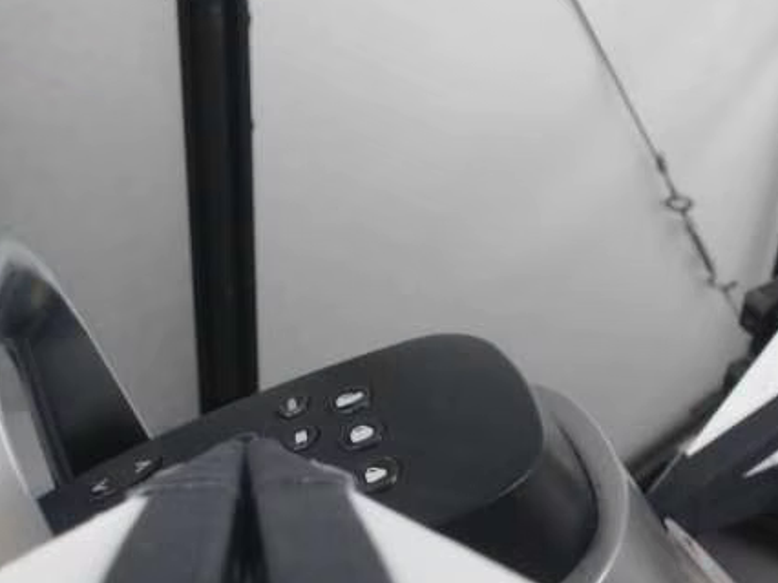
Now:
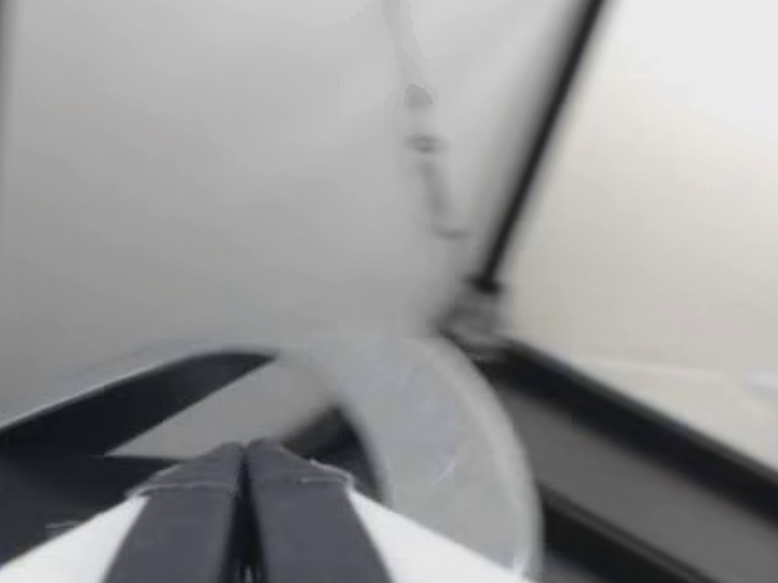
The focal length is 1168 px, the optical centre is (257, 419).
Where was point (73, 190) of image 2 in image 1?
[340, 284]
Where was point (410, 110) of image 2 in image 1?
[660, 174]
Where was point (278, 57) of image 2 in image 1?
[517, 145]
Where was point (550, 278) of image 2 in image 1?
out of view
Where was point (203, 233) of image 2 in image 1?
[464, 309]
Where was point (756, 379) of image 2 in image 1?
out of view
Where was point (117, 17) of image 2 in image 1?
[363, 134]
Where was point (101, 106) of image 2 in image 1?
[356, 210]
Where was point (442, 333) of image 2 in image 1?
[731, 385]
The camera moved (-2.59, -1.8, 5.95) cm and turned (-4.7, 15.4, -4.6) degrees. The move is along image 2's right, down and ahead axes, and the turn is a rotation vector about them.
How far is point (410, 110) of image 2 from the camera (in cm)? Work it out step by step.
In image 1: (660, 174)
Lens distortion: small
Corrected for the turn = (660, 174) rotated by (4.7, -15.4, 4.6) degrees = (357, 108)
Disparity in x = 357 - 410 = -53 px
Pixels from centre = 357 - 257 = 100 px
Depth = (focal length · move right - pixels from centre · move ahead) / disparity = (1168 · (-2.59) - 100 · 5.95) / (-53) = (-3025.12 - 595) / (-53) = -3620.12 / (-53) = 68.3 cm
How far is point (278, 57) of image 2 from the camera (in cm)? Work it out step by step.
In image 1: (517, 145)
Lens distortion: small
Corrected for the turn = (517, 145) rotated by (4.7, -15.4, 4.6) degrees = (226, 59)
Disparity in x = 226 - 278 = -52 px
Pixels from centre = 226 - 257 = -31 px
Depth = (focal length · move right - pixels from centre · move ahead) / disparity = (1168 · (-2.59) - (-31) · 5.95) / (-52) = (-3025.12 - (-184.45)) / (-52) = -2840.67 / (-52) = 54.6 cm
